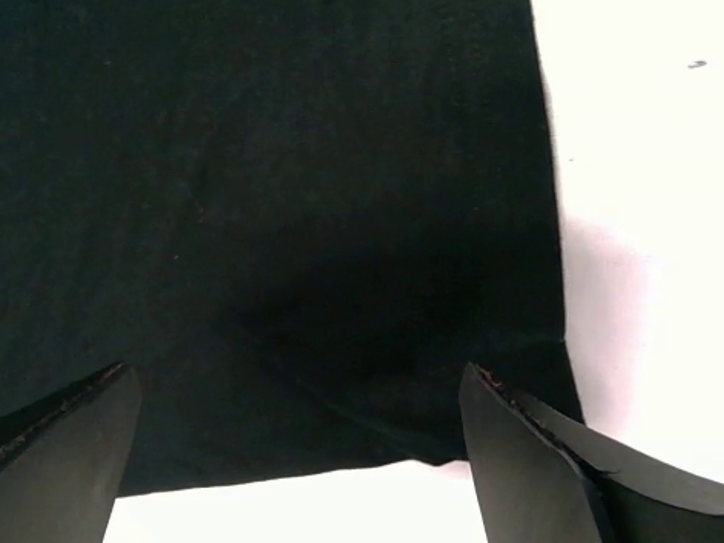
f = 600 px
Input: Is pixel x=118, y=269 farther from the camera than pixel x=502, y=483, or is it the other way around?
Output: pixel x=118, y=269
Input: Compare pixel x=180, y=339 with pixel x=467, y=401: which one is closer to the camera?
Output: pixel x=467, y=401
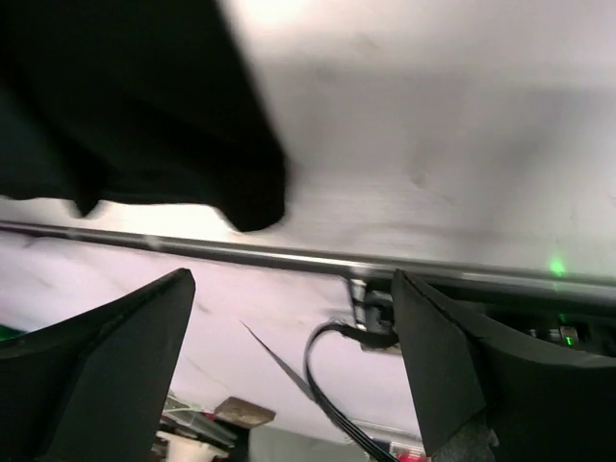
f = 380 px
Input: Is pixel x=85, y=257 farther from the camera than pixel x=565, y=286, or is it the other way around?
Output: pixel x=85, y=257
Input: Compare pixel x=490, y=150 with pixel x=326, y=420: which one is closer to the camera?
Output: pixel x=490, y=150
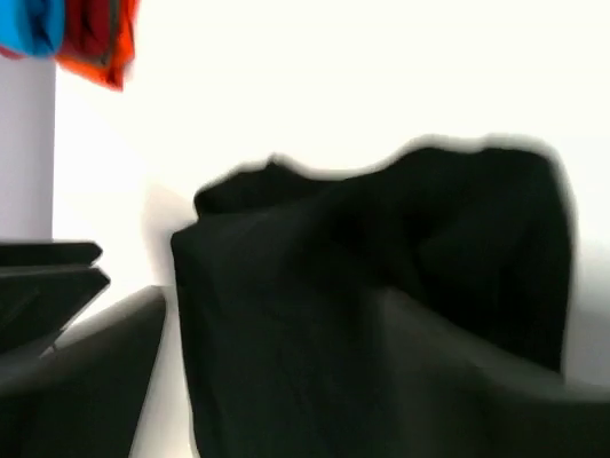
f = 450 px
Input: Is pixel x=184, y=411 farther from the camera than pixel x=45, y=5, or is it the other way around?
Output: pixel x=184, y=411
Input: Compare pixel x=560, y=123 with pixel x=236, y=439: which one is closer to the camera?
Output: pixel x=560, y=123
